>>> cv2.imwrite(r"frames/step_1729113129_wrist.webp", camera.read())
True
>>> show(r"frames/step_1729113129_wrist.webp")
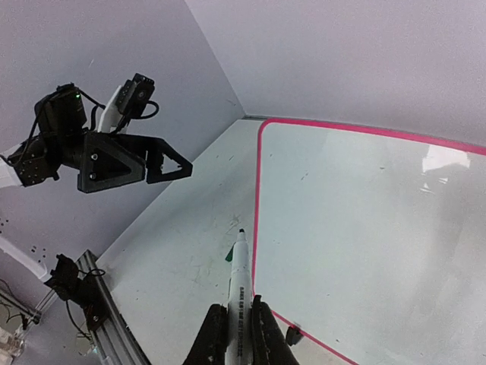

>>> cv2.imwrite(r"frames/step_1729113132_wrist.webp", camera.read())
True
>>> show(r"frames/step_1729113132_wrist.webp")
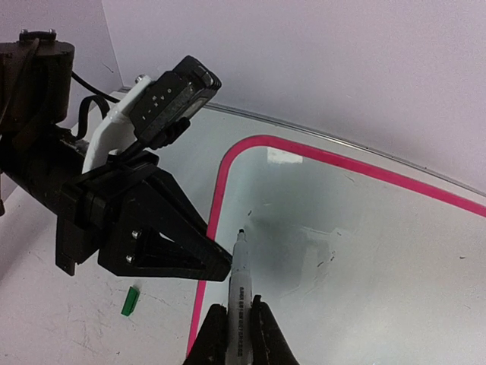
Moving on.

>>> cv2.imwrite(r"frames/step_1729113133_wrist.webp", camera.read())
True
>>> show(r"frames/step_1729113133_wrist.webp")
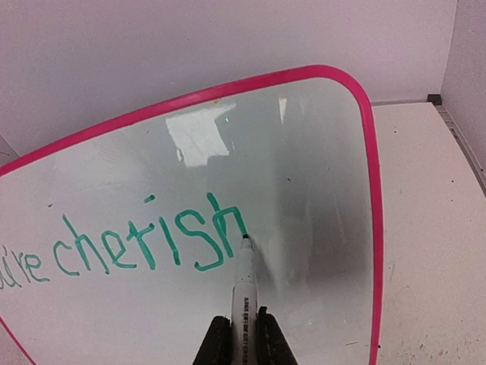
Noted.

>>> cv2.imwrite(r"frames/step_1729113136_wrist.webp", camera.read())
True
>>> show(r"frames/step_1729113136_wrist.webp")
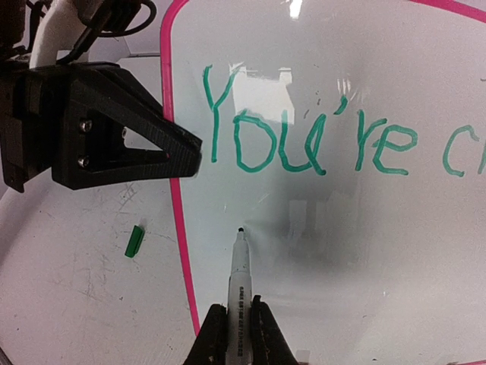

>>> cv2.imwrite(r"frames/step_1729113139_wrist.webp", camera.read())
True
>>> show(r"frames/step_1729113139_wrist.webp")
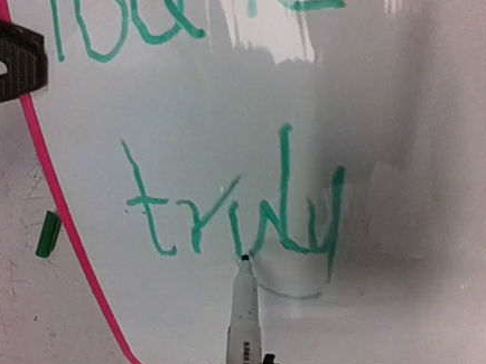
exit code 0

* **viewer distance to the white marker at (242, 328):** 10.7 cm.
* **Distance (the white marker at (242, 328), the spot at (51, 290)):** 24.8 cm.
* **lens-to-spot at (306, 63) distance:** 11.0 cm.
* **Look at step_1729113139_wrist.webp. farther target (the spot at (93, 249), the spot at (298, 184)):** The spot at (93, 249).
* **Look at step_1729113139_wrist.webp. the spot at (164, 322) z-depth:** 18.2 cm.
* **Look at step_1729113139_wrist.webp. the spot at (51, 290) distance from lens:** 28.9 cm.
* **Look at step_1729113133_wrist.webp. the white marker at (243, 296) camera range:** 9.7 cm.
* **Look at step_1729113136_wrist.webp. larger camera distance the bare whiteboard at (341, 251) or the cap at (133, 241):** The cap.
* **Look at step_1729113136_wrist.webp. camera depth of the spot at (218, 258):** 16.4 cm.
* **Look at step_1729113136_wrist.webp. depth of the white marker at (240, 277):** 10.3 cm.
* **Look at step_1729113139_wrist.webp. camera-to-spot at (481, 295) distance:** 13.2 cm.
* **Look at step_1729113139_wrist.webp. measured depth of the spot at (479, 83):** 9.8 cm.
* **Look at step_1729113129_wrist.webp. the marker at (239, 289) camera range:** 10.2 cm.
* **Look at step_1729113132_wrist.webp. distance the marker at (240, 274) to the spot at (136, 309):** 27.8 cm.
